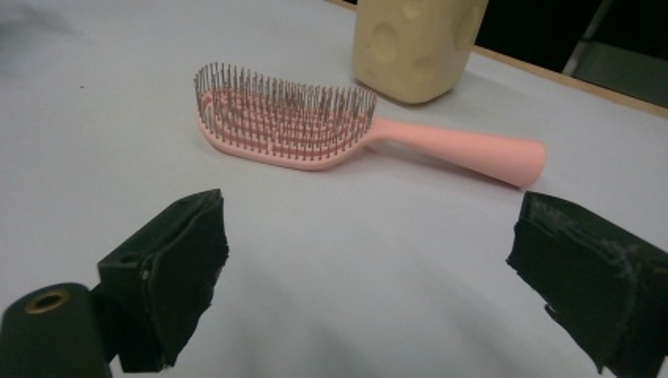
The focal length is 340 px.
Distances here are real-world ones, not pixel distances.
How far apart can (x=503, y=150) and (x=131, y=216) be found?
21.3cm

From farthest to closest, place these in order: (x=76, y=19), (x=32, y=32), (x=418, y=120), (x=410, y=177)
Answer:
(x=76, y=19) → (x=32, y=32) → (x=418, y=120) → (x=410, y=177)

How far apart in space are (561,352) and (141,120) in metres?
0.277

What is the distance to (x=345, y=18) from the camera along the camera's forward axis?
0.474m

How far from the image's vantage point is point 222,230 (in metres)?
0.087

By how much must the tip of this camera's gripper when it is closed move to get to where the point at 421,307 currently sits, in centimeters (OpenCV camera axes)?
(3.0, 4.6, 3.8)

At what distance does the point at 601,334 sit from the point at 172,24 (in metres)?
0.457

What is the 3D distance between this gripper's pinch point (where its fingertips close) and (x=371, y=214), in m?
0.079

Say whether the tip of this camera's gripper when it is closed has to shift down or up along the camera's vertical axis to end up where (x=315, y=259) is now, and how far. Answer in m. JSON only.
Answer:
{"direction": "down", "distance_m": 0.027}

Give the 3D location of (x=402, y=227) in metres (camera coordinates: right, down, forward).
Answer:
(0.037, 0.021, 0.185)

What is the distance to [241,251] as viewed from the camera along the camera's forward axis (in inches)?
6.48

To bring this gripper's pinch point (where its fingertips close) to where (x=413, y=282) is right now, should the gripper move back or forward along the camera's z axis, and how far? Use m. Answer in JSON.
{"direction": "forward", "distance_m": 0.047}

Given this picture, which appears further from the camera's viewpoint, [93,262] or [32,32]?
[32,32]

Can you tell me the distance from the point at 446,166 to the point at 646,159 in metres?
0.166

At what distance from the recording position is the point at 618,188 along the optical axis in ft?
0.751

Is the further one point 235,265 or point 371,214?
point 371,214

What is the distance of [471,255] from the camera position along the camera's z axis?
0.572 ft

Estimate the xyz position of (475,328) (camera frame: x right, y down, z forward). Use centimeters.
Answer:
(6.0, 5.9, 14.5)

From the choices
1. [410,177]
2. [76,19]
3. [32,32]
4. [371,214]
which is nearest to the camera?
[371,214]

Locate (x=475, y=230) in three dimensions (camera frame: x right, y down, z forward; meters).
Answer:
(0.078, 0.023, 0.188)

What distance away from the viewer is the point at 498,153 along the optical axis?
208 mm

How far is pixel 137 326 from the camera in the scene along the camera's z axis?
0.204 feet

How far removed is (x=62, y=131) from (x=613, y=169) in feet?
1.253

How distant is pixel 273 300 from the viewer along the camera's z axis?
0.147 m

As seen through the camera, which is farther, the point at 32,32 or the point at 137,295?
the point at 32,32

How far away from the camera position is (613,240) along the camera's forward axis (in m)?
0.065

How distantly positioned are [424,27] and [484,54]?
0.908ft
